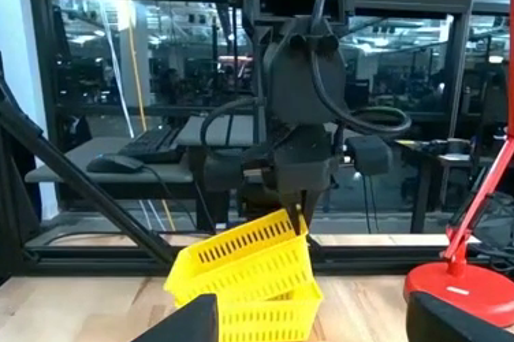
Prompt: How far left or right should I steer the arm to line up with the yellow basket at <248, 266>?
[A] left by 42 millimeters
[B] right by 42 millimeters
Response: [A] left by 42 millimeters

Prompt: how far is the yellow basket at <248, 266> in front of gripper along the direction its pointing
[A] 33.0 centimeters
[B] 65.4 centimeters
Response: [A] 33.0 centimeters

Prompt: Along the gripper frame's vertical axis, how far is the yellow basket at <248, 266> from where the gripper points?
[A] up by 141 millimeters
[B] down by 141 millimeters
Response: [B] down by 141 millimeters

